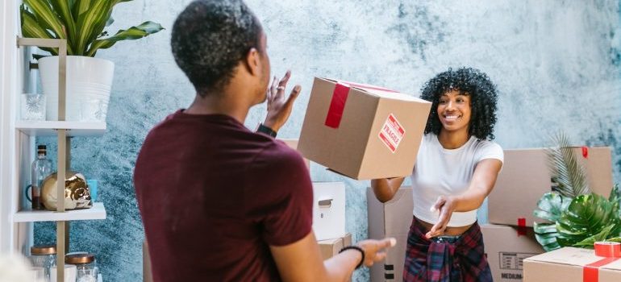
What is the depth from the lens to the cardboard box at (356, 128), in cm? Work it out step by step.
Edge pixels: (304, 117), (419, 146)
Physical size parallel to the image plane ≈ 32.6 cm
Apparent size = √((419 − 304)² + (146 − 117)²) = 119 px
Focal length ≈ 570 px
Distance = focal length × physical size / apparent size = 570 × 32.6 / 119 = 156.2 cm
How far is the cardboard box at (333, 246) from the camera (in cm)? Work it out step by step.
Edge pixels: (320, 250), (352, 241)
Physical size parallel to the image plane ≈ 14.3 cm
Apparent size = √((352 − 320)² + (250 − 241)²) = 33 px
Distance = focal length × physical size / apparent size = 570 × 14.3 / 33 = 247.0 cm
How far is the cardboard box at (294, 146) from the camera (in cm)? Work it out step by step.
Edge pixels: (278, 138), (309, 169)
Physical size parallel to the image plane ≈ 18.7 cm
Apparent size = √((309 − 278)² + (169 − 138)²) = 44 px
Distance = focal length × physical size / apparent size = 570 × 18.7 / 44 = 242.2 cm
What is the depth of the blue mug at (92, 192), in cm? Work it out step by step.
Edge pixels: (90, 179), (95, 202)
Physical size parallel to the image plane ≈ 9.5 cm
Apparent size = √((95 − 90)² + (202 − 179)²) = 24 px
Distance = focal length × physical size / apparent size = 570 × 9.5 / 24 = 225.6 cm
